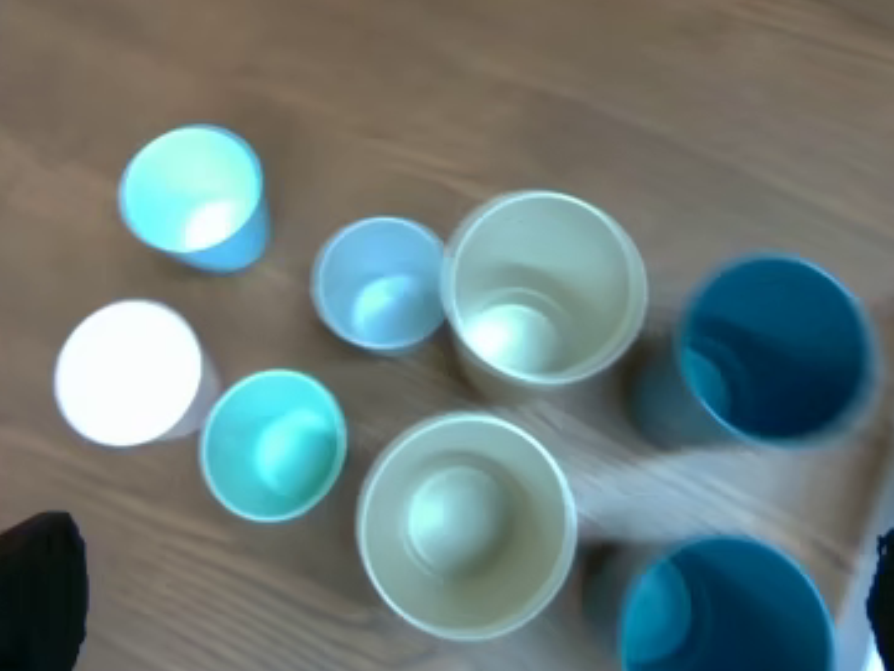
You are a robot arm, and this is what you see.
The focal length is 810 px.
Would sliding the beige cup at (464, 506) leftward in the image start closing the horizontal gap to the dark blue cup at (761, 370)?
Answer:
No
To have a horizontal scan of the image reach the dark blue cup at (761, 370) only after the beige cup at (464, 506), should it begin at the left or right edge?
Answer:
Left
